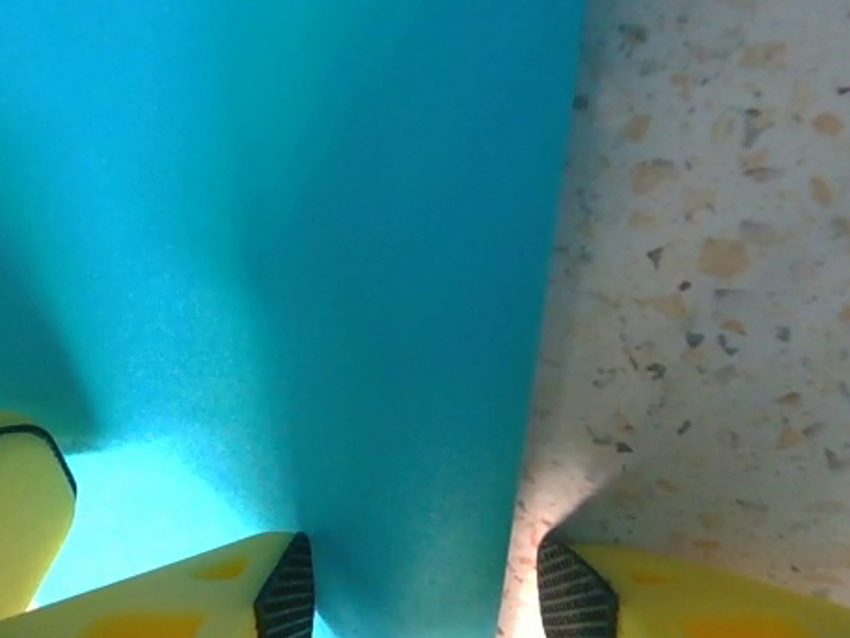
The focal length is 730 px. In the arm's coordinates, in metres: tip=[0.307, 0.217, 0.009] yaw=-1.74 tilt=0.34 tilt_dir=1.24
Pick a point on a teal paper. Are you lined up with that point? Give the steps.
Teal paper: at (233, 94)
Going straight down, the gripper lands at: (444, 551)
Offset right in the picture ≈ -0.022 m
Offset up in the picture ≈ 0.058 m
Picture right, in the arm's axes = (cos(yaw), sin(yaw)) = (cos(-1.74), sin(-1.74)) = (-0.168, -0.986)
Picture up, in the arm's axes = (-sin(yaw), cos(yaw)) = (0.986, -0.168)
Move = offset right · picture right + offset up · picture up = -0.022 · (-0.168, -0.986) + 0.058 · (0.986, -0.168) = (0.061, 0.012) m
Target = tip + move = (0.307, 0.217) + (0.061, 0.012) = (0.368, 0.229) m
Distance to move = √(0.061² + 0.012²) = 0.062 m
Lined up (within 0.02 m)? 0.062 ≥ 0.02, so no
